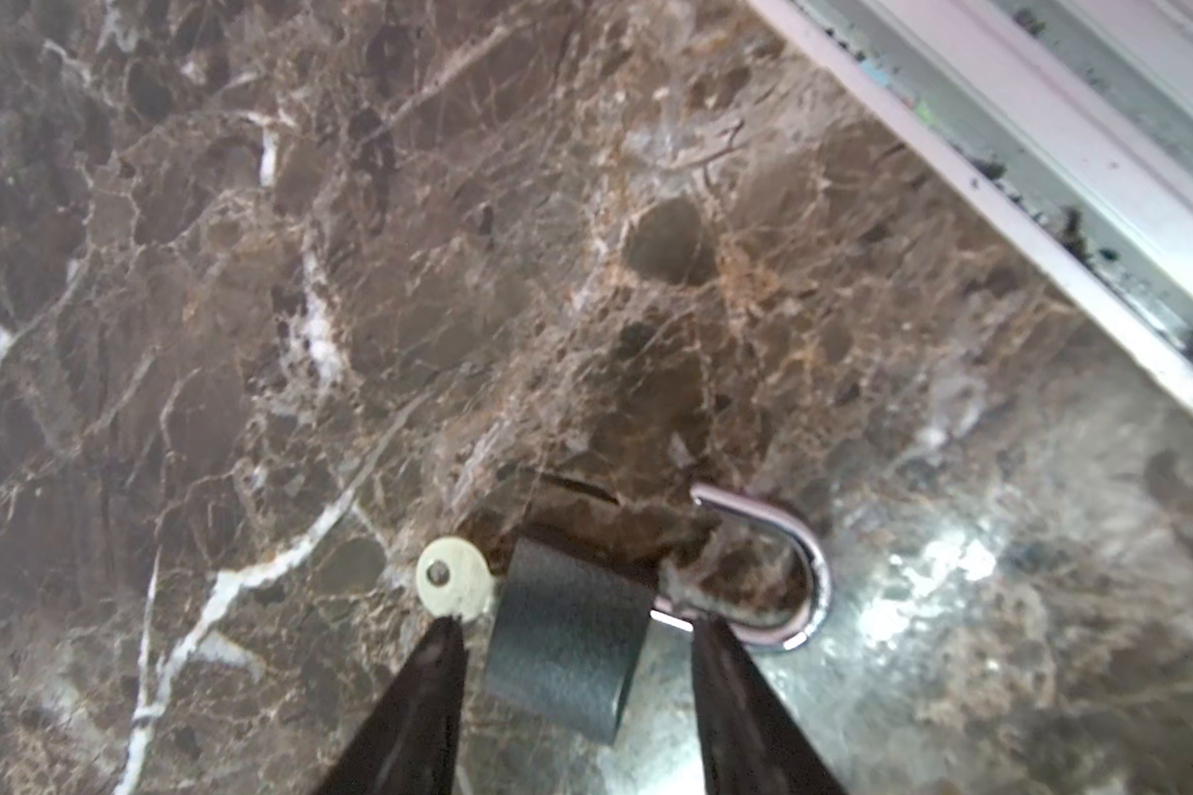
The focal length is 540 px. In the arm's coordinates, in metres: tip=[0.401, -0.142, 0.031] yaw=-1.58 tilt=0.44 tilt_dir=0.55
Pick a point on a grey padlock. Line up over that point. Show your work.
Grey padlock: at (576, 612)
Where the gripper would land: (577, 625)
Error right in the image ≈ 0.000 m
Error up in the image ≈ 0.002 m
Image right, in the arm's axes = (cos(yaw), sin(yaw)) = (cos(-1.58), sin(-1.58)) = (-0.009, -1.000)
Image up, in the arm's axes = (-sin(yaw), cos(yaw)) = (1.000, -0.009)
Move = error right × image right + error up × image up = 0.000 × (-0.009, -1.000) + 0.002 × (1.000, -0.009) = (0.002, 0.000) m
New position = tip + move = (0.401, -0.142) + (0.002, 0.000) = (0.403, -0.142) m
Length of the move = √(0.002² + 0.000²) = 0.002 m
Lined up already (within 0.02 m)? 0.002 < 0.02, so yes
